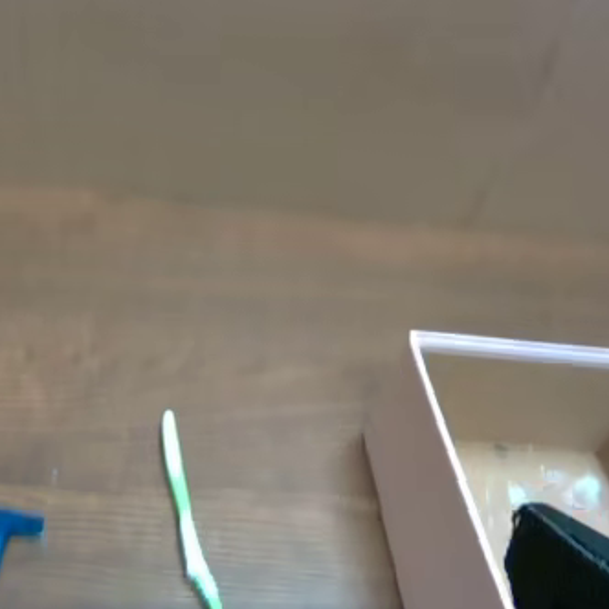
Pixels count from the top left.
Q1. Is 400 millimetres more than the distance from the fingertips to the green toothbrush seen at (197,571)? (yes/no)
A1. yes

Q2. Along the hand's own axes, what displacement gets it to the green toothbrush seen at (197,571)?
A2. left 14 millimetres, down 206 millimetres and forward 167 millimetres

